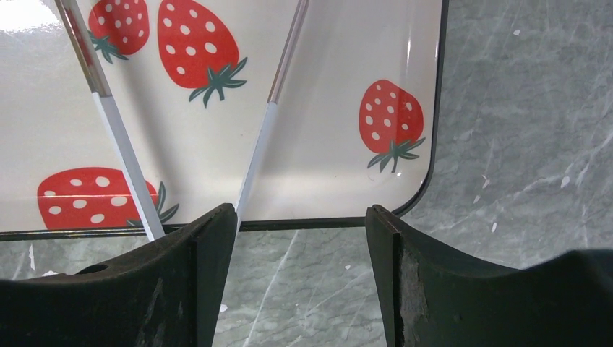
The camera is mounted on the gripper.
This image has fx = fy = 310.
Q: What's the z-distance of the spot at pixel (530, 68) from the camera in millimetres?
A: The depth is 241 mm.
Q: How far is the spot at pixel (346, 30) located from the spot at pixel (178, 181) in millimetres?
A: It comes to 149 mm.
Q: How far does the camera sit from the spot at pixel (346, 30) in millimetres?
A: Depth: 208 mm.
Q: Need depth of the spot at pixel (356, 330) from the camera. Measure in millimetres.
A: That's 253 mm.
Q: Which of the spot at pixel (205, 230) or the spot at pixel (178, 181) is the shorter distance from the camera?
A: It's the spot at pixel (205, 230).
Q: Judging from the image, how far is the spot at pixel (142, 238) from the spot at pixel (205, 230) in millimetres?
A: About 125 mm.
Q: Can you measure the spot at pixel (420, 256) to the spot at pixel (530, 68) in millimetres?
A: Best guess: 238 mm.
